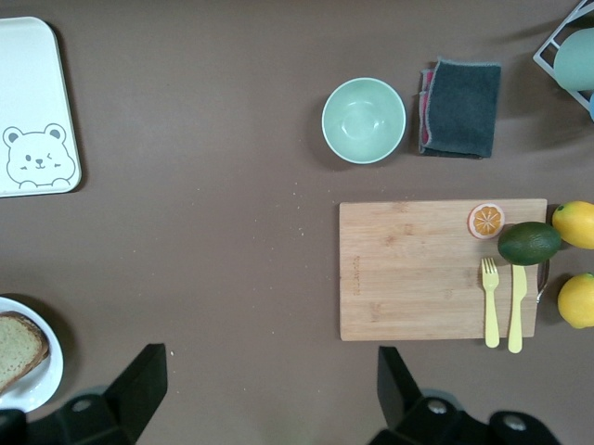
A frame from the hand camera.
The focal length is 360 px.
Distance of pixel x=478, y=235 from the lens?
~57.0 centimeters

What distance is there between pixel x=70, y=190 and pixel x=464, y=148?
~63.3 centimeters

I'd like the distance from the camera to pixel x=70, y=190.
~59.1 centimeters

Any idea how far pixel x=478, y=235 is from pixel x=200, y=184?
~45.6 centimeters

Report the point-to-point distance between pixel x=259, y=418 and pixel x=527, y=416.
~66.0 centimeters

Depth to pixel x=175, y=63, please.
~55.3 centimeters

